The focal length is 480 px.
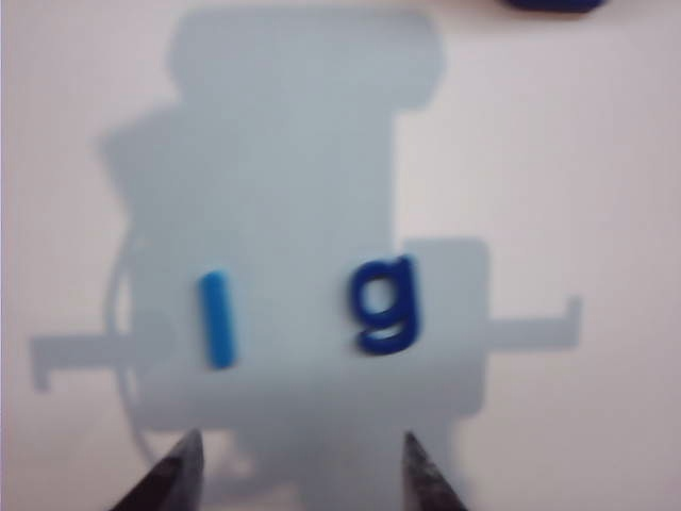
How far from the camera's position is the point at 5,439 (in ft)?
0.548

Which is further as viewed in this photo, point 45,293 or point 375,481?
point 375,481

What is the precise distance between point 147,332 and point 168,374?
0.016 m

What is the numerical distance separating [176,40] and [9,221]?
80 millimetres

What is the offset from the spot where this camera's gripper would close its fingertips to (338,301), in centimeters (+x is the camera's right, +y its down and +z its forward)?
(0.6, -2.0, 7.6)

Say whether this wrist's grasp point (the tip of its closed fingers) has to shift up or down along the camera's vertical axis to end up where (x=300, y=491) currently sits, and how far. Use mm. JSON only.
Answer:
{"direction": "down", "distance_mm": 51}

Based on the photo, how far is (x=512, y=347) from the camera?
180 millimetres

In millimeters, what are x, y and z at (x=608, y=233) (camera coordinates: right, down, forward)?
(95, -7, 178)

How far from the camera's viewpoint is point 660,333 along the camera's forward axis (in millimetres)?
185

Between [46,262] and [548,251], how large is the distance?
0.173 meters

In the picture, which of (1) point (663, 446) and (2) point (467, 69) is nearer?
(2) point (467, 69)

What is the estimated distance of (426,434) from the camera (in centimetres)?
18.2

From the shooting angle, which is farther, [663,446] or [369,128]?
[663,446]

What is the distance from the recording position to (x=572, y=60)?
6.59 inches

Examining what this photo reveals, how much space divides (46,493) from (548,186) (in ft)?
0.684

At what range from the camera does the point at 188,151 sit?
0.524 feet

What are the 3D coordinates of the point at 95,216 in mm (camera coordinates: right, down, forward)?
(-83, -12, 160)

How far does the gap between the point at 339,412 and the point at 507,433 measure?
65 millimetres

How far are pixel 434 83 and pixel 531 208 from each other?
2.19 inches

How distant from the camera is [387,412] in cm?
17.9

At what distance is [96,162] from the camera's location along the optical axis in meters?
0.158

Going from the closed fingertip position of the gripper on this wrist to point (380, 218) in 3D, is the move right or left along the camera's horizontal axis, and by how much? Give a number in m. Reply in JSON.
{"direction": "right", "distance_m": 0.021}

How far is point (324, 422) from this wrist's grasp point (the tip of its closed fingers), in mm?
85

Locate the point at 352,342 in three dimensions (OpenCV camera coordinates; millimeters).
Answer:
(2, 32, 174)

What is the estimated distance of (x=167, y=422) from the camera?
6.76 inches
